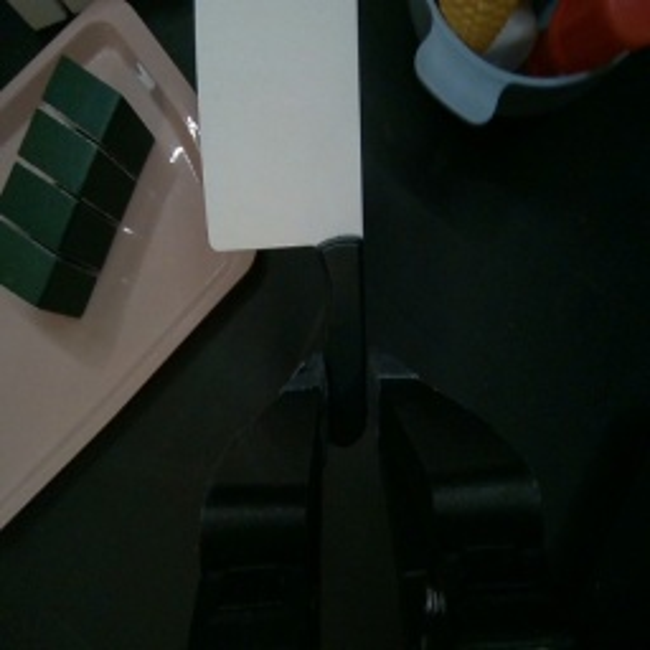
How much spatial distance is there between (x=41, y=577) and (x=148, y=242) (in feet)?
0.476

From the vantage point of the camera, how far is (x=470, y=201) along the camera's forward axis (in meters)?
0.214

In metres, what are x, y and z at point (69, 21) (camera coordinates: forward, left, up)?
(0.233, 0.152, 0.133)

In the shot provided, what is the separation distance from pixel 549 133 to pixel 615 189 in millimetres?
41

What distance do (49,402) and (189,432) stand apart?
7.7cm

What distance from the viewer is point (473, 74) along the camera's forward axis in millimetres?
167

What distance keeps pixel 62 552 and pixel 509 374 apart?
247mm

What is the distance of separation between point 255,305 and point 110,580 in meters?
0.133

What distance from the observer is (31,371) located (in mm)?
215

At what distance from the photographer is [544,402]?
0.671 feet

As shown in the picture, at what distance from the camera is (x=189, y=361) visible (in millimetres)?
215

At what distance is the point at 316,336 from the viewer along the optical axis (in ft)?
0.699

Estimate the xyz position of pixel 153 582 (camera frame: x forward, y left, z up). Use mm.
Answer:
(207, 91, -102)

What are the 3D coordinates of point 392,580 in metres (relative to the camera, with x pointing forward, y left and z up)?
(0.204, -0.034, -0.099)

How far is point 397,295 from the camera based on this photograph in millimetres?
212

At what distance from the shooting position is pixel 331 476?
0.210 m

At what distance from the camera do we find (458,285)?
0.211 meters

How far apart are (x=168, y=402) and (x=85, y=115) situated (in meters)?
0.113
